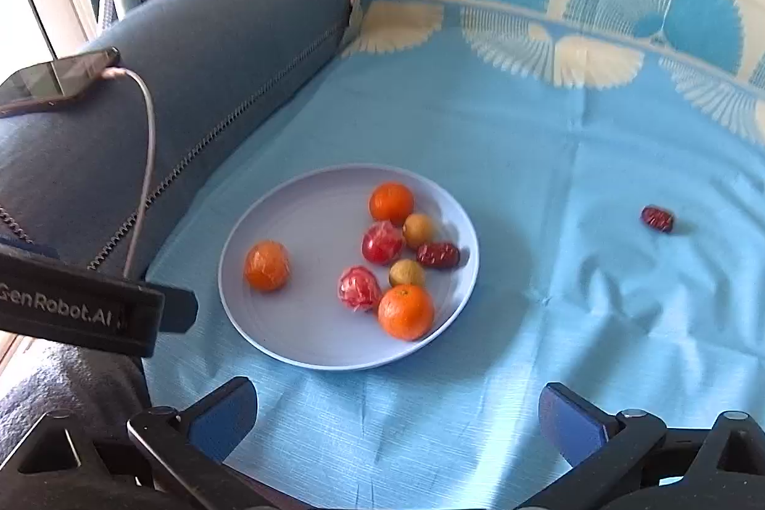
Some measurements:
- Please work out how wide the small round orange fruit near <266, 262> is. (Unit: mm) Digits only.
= 35
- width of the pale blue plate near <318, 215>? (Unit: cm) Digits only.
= 19.9
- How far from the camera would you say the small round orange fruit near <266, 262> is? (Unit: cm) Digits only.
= 34.0
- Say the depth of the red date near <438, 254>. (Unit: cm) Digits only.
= 35.0
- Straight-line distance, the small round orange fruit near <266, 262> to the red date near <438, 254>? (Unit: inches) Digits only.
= 5.1
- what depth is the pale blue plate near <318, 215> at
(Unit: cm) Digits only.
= 39.3
